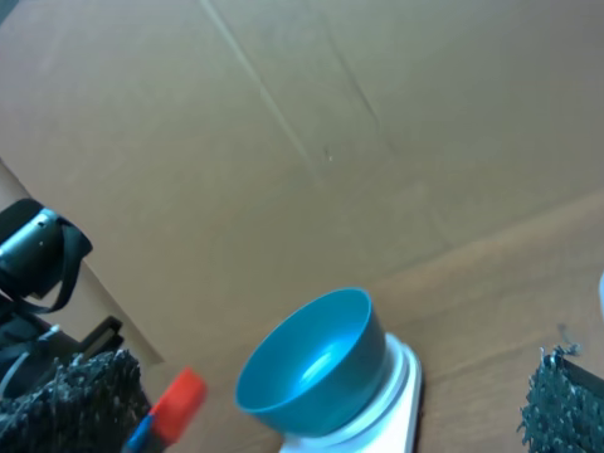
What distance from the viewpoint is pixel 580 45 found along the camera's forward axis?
456 mm

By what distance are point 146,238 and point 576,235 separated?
793 mm

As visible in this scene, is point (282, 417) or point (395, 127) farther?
point (395, 127)

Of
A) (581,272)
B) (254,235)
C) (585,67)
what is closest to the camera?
(581,272)

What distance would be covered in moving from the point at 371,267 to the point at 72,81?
65.7 cm

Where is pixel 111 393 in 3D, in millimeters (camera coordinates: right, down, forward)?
(-39, 34, 88)

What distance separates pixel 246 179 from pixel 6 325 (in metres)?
0.47

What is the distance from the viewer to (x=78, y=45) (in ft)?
2.50

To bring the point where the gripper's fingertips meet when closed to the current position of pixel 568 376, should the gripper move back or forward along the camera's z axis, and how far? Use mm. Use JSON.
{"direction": "back", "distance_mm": 17}

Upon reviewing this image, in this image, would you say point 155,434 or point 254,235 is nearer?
point 155,434

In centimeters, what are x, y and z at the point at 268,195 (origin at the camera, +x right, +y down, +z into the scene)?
(-5.7, -5.5, 73.4)

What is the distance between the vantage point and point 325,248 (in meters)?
0.73

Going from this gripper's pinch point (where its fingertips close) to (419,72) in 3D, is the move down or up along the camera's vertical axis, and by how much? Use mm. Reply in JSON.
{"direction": "up", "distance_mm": 246}

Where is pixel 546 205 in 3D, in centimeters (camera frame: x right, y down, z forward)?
(34.4, -2.9, 54.5)

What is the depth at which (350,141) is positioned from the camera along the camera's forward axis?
63.1 centimetres

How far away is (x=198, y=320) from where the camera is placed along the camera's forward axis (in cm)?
95.4

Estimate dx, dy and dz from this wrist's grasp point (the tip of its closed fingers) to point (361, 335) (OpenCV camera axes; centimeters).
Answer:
(4.5, 6.2, 26.5)

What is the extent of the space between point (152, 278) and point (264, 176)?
1.348 ft

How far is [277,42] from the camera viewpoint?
61.1 centimetres

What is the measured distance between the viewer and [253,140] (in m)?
0.70

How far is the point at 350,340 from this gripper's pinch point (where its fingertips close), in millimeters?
392

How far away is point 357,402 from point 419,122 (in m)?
0.39

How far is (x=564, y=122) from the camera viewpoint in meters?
0.50

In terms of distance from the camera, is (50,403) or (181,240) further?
(181,240)

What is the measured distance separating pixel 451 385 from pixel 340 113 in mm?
411

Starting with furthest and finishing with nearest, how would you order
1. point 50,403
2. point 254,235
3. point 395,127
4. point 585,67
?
point 254,235 → point 395,127 → point 585,67 → point 50,403

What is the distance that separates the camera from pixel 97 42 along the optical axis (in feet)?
2.44
